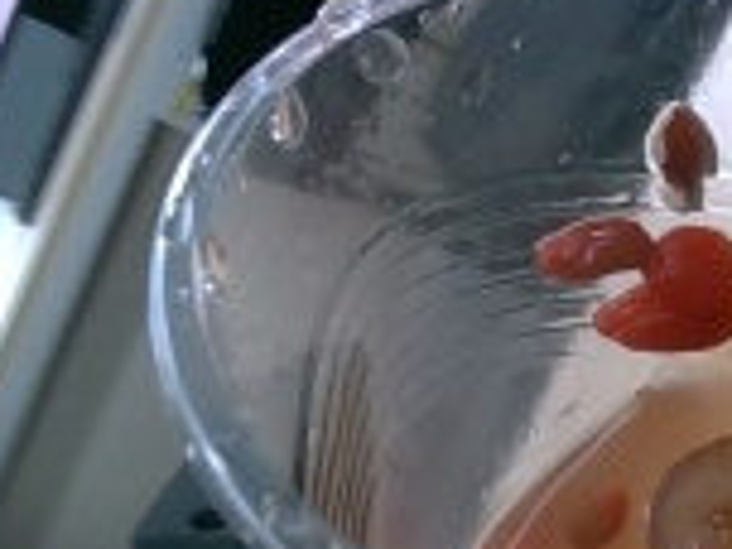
Please compute the straight-line distance between the spot at pixel column 223, row 2 and the spot at pixel column 12, row 305.
A. 0.87 m
B. 0.25 m
C. 0.47 m
D. 1.61 m
A
need distance the spot at pixel column 89, row 291 to the spot at pixel column 21, row 373
A. 0.33 m
B. 0.16 m
B
In this picture, how far from the camera is the spot at pixel column 12, row 305?
A. 1.61 m
B. 3.44 m
A
What distance separates the spot at pixel column 89, row 291 from the camera?
A. 1.63 m
B. 0.98 m
A
Let me know the depth of the spot at pixel column 69, row 426.
A. 1.70 m
B. 3.26 m
A
Is the spot at pixel column 223, row 2 less than 0.36 m out from the lens?
A. Yes
B. No
B
